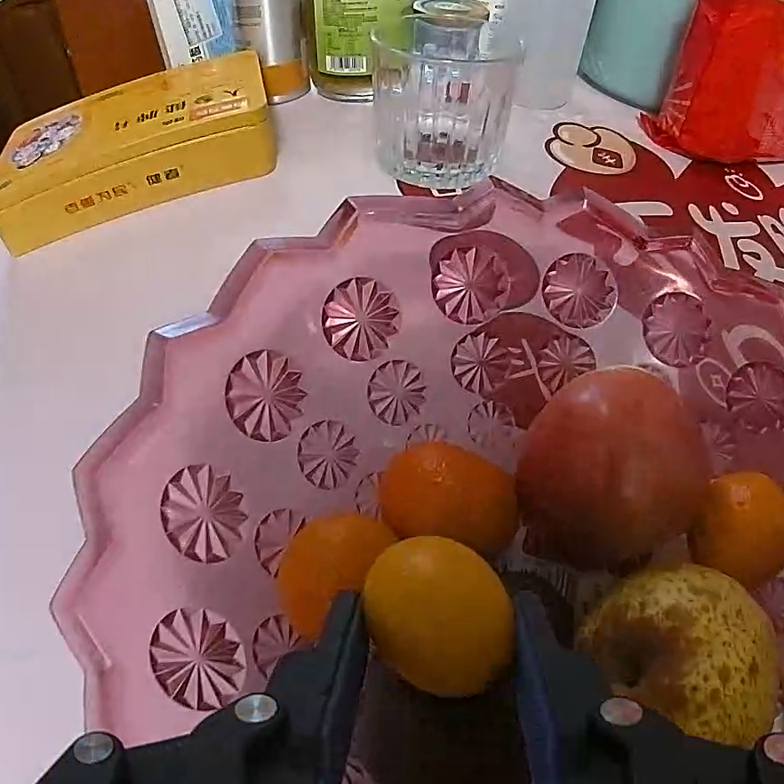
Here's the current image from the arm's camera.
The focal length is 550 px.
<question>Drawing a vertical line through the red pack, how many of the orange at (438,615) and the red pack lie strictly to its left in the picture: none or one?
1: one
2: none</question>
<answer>1: one</answer>
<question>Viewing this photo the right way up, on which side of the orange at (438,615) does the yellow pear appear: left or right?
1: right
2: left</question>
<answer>1: right</answer>
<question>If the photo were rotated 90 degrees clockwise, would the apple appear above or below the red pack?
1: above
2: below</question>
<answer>1: above</answer>
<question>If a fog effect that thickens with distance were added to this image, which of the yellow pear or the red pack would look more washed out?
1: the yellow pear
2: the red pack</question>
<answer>2: the red pack</answer>
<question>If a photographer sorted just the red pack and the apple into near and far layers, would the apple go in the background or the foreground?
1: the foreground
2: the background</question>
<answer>1: the foreground</answer>
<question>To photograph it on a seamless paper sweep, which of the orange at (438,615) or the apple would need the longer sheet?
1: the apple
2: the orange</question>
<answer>1: the apple</answer>
